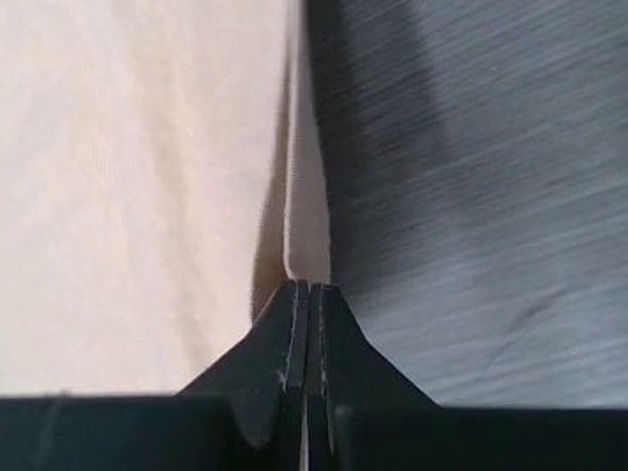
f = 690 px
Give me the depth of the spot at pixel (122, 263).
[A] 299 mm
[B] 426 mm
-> A
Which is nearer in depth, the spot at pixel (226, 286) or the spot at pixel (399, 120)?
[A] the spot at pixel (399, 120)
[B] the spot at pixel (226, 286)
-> A
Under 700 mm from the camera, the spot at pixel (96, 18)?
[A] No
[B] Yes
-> B
